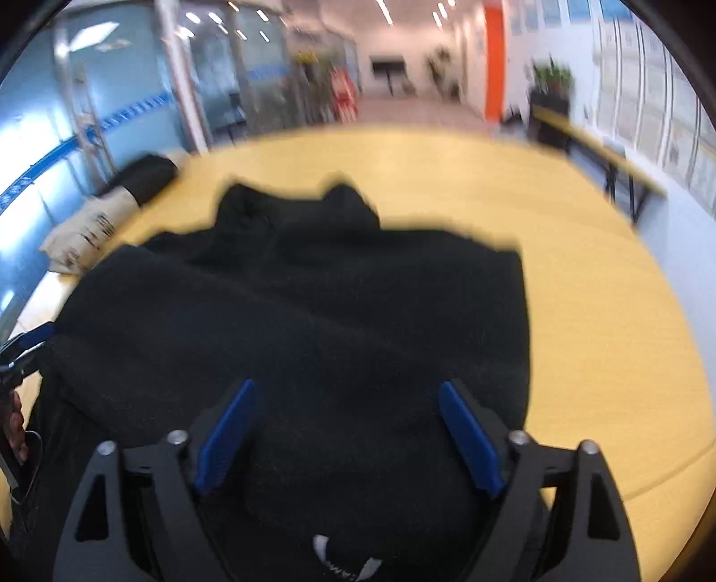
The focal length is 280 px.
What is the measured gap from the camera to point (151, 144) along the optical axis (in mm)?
1382

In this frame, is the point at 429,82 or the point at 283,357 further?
the point at 429,82

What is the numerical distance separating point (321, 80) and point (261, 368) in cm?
498.7

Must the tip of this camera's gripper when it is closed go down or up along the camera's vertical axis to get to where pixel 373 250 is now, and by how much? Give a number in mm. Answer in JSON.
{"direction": "up", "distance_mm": 82}

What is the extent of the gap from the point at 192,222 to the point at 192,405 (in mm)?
354

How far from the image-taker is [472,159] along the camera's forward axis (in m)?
0.441

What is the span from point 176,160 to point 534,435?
2.677ft

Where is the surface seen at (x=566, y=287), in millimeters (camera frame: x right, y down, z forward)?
(226, -19, 217)

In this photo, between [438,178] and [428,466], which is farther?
[438,178]

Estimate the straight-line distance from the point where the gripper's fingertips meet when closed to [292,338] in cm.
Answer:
4.8

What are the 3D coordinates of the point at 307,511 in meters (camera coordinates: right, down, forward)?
(-0.017, 0.086, 0.091)

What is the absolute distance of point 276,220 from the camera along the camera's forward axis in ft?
0.864

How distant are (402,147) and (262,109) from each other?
10.584ft

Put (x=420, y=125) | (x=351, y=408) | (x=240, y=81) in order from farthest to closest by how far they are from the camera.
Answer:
(x=420, y=125) → (x=240, y=81) → (x=351, y=408)

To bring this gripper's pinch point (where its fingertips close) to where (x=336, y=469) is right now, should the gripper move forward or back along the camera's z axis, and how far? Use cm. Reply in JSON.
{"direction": "back", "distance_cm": 2.6}

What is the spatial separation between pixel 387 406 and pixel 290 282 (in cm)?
11.8

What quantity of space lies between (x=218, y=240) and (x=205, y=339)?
133mm

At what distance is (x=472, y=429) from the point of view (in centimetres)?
7.9

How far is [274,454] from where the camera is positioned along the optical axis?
107mm

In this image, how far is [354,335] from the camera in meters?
0.154

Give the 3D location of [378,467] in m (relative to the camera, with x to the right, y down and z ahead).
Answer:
(0.013, 0.068, 0.102)

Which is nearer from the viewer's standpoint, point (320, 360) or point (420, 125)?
point (320, 360)

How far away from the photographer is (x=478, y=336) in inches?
5.91

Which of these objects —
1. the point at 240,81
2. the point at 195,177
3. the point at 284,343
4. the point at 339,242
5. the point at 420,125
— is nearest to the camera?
the point at 284,343

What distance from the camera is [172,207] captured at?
0.451m

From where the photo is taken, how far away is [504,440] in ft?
0.222

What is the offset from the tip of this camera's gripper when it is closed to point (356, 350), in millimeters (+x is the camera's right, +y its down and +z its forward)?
(4, -13, 17)
